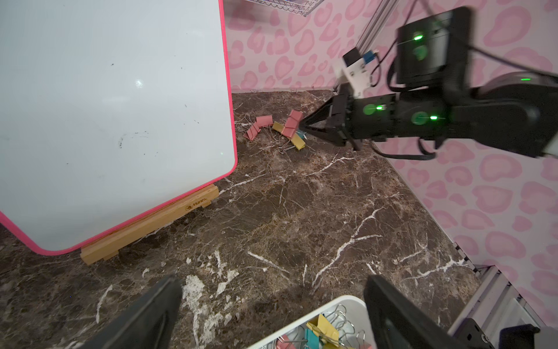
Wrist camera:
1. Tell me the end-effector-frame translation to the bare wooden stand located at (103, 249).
22.0 cm to the left, 10.8 cm down and 12.3 cm forward
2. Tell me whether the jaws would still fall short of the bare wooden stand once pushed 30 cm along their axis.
no
